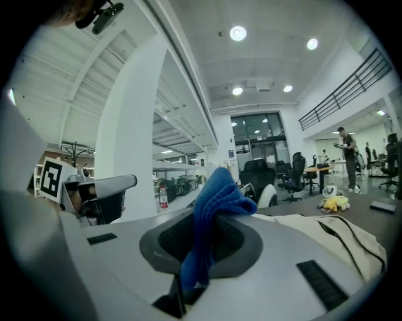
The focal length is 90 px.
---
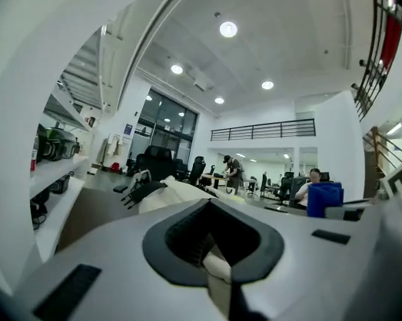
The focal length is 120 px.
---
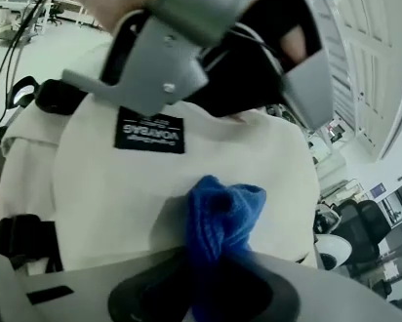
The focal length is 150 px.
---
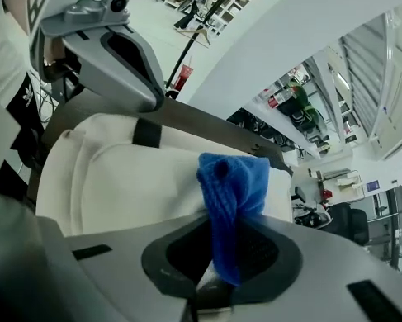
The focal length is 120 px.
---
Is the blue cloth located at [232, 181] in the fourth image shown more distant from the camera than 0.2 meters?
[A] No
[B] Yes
A
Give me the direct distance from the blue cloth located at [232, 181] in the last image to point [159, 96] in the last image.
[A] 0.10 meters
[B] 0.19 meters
A
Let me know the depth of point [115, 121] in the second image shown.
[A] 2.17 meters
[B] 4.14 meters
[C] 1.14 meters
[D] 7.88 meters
B
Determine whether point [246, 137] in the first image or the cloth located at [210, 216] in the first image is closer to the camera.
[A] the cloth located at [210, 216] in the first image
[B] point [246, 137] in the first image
A
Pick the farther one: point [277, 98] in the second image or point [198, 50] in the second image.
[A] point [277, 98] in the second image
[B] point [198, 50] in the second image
A
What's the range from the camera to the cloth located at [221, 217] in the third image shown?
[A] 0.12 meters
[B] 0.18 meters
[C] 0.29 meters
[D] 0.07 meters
D
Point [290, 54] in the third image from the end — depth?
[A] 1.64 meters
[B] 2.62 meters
B
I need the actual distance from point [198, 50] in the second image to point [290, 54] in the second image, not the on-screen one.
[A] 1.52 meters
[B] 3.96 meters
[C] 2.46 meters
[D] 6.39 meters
B
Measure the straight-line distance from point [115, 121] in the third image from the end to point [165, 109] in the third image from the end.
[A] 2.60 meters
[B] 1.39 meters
A
